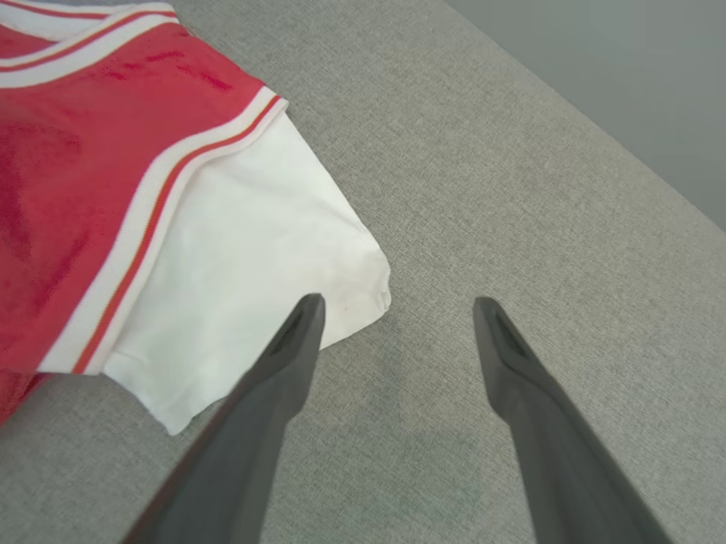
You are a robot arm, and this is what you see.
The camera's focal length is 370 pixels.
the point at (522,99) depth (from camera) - 242 millimeters
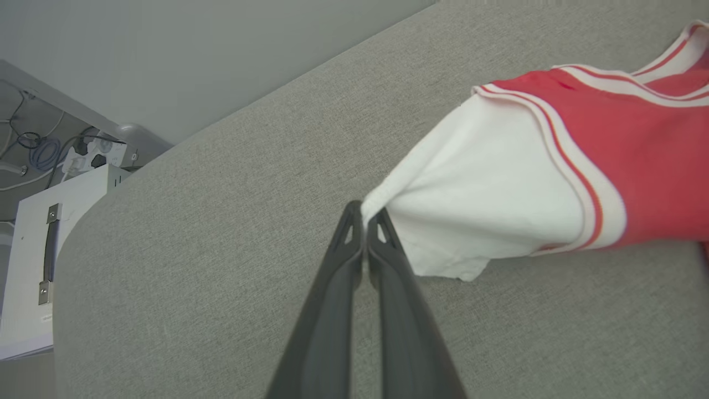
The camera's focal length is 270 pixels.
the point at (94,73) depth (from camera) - 372 millimeters
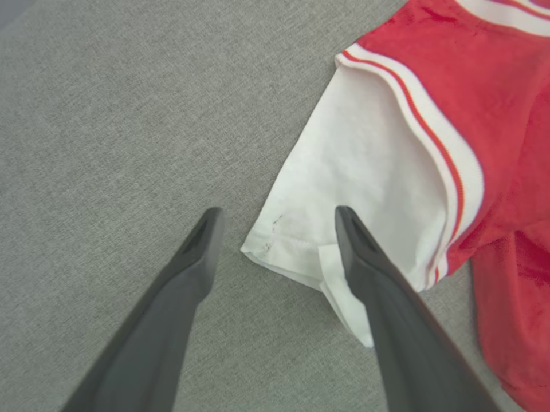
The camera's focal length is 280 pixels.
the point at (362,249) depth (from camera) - 82 millimeters
